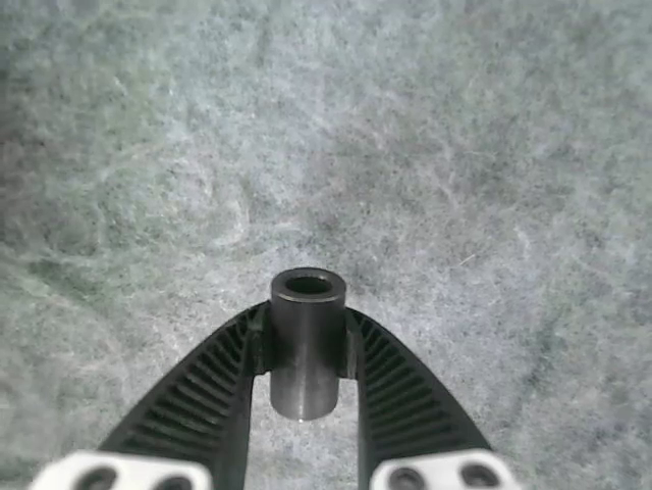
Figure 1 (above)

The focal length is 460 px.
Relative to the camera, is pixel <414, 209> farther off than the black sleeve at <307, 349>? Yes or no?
yes
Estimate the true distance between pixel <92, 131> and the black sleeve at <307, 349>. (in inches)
4in
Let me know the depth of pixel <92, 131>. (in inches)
6in
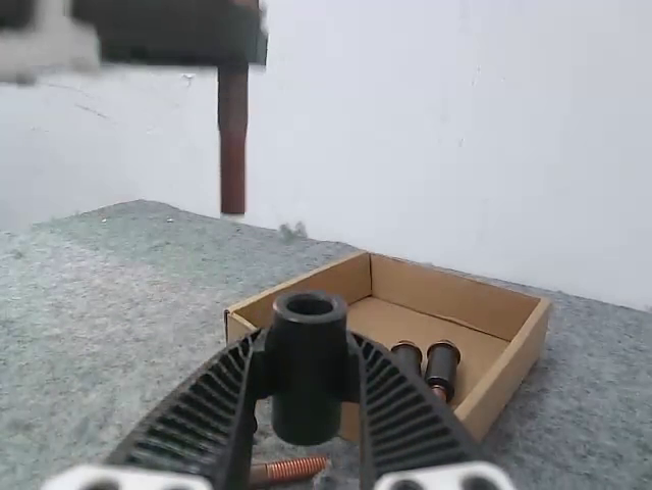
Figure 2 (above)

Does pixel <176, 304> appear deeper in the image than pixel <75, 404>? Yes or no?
yes
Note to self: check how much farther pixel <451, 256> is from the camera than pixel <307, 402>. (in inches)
13in
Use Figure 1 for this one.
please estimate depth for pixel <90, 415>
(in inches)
7in
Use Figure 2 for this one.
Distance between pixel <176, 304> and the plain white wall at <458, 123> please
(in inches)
11in
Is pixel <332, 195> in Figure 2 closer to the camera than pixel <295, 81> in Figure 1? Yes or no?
no
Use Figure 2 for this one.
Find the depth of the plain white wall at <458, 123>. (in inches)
16in
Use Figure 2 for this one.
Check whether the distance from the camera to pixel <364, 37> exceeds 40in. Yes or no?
no
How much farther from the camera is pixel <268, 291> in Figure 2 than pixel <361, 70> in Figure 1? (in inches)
6in
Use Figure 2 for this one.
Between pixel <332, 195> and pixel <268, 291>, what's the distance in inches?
9in
